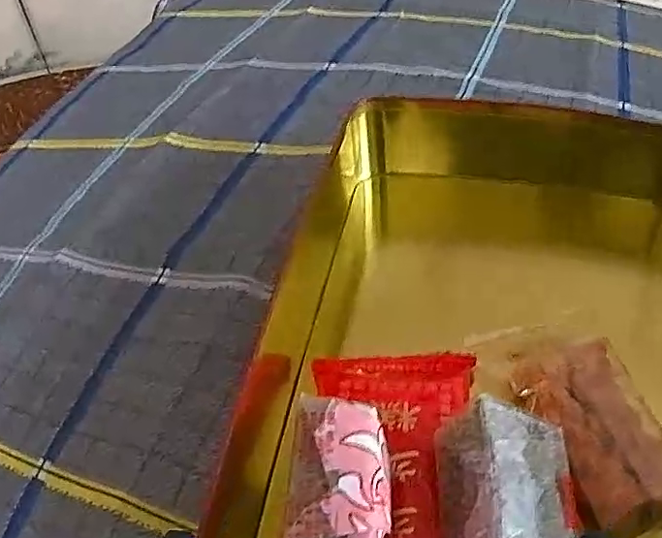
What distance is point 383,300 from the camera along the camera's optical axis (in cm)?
25.4

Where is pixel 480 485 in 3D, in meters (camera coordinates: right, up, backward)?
(0.041, -0.059, -0.152)

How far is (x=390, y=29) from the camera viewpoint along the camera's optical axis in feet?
1.51

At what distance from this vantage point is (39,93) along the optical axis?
4.701 feet

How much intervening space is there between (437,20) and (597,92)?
0.16 m

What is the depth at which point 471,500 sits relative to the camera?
0.15 metres

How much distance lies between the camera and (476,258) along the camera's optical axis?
265 millimetres

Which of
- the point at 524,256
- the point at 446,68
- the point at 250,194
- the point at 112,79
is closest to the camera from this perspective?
the point at 524,256

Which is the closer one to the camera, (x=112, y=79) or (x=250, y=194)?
(x=250, y=194)

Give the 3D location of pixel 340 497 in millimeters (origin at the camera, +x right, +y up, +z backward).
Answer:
(2, -59, -146)

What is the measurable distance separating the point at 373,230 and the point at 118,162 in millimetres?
188

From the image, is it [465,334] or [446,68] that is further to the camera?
[446,68]

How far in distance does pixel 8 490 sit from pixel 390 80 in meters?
0.33

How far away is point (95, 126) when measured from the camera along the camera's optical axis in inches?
16.36

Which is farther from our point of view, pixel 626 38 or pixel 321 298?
pixel 626 38

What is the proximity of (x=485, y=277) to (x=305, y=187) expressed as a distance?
0.11m

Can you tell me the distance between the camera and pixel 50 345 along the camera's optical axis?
266mm

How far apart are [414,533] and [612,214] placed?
7.59 inches

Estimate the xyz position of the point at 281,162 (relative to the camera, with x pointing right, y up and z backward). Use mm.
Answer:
(-29, 61, -338)

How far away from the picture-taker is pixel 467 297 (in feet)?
0.82

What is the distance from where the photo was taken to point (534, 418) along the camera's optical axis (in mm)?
173

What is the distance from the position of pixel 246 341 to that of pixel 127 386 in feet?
0.18

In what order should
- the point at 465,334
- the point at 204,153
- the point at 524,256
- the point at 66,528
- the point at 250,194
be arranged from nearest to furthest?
1. the point at 66,528
2. the point at 465,334
3. the point at 524,256
4. the point at 250,194
5. the point at 204,153
